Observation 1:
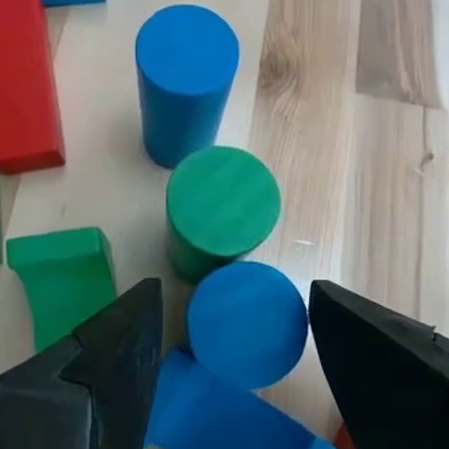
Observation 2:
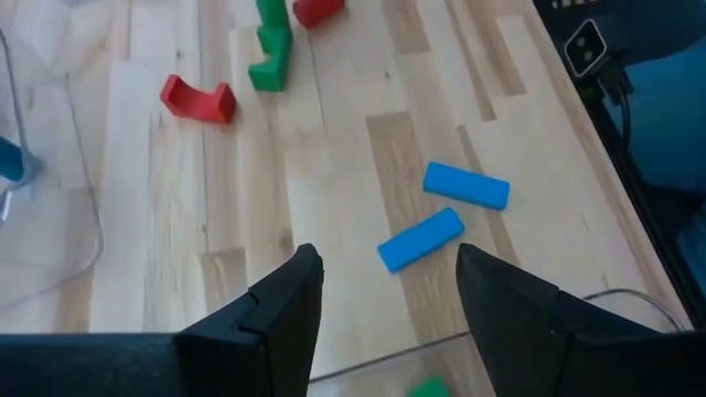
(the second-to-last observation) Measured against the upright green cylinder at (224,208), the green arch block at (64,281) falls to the left in the image.
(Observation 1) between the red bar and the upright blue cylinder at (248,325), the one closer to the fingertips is the upright blue cylinder.
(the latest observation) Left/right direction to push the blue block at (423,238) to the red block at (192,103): left.
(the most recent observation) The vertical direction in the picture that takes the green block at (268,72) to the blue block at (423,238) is down.
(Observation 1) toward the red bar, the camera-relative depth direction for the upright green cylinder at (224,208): farther
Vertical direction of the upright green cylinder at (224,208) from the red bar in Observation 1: down
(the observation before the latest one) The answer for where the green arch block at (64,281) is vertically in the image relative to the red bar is down.
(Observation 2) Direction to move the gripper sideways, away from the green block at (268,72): right.
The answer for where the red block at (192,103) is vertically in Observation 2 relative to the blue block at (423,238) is up.
